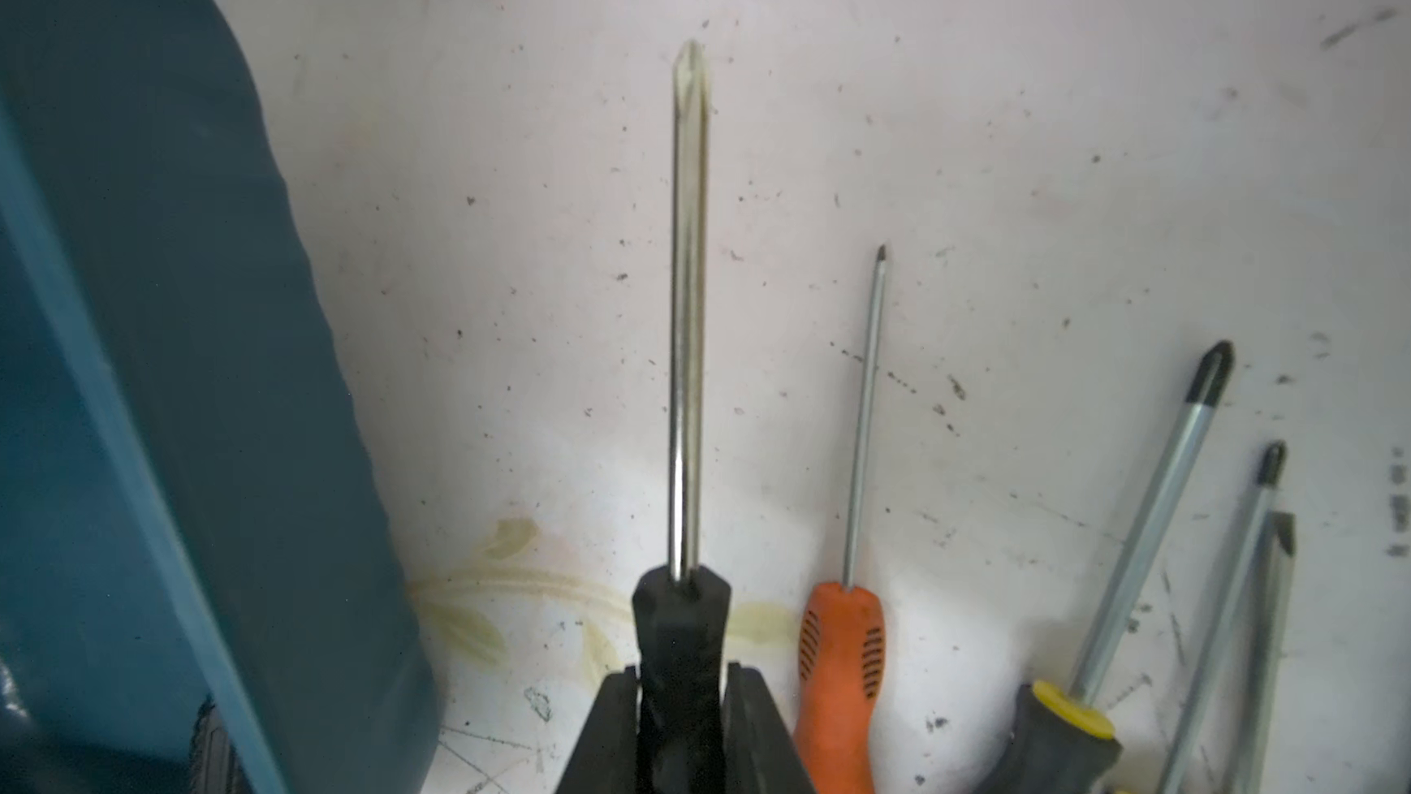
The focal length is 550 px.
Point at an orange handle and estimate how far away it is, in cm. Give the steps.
Location: (841, 654)
Opposite edges: (800, 716), (870, 719)
Span in pixels = √((870 − 800)² + (719 − 716)²) = 70 px
Physical span ≈ 1.5 cm
Distance from the camera = focal length × physical span / span in pixels = 550 × 1.5 / 70 = 11.8 cm
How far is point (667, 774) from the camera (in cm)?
7.4
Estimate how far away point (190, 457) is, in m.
0.079
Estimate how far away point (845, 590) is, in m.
0.124
